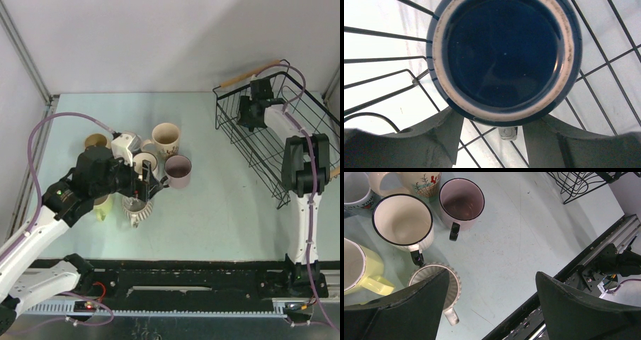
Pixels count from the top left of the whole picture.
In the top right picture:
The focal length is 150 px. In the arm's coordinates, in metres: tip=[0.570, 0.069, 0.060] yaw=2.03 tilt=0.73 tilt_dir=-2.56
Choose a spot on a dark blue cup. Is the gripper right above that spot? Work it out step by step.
Dark blue cup: at (505, 56)
Where the gripper would land: (496, 91)
Offset right in the image: about 0.015 m
Offset up in the image: about 0.043 m
Image right, in the arm's axes = (cos(yaw), sin(yaw)) = (cos(2.03), sin(2.03)) = (-0.443, 0.896)
Image up, in the arm's axes = (-sin(yaw), cos(yaw)) = (-0.896, -0.443)
Move = offset right * image right + offset up * image up = 0.015 * (-0.443, 0.896) + 0.043 * (-0.896, -0.443) = (-0.045, -0.006) m
Target = tip + move = (0.570, 0.069) + (-0.045, -0.006) = (0.525, 0.063) m
Distance to move = sqrt((-0.045)^2 + (-0.006)^2) = 0.045 m
Lined up (within 0.02 m)? 0.045 >= 0.02, so no
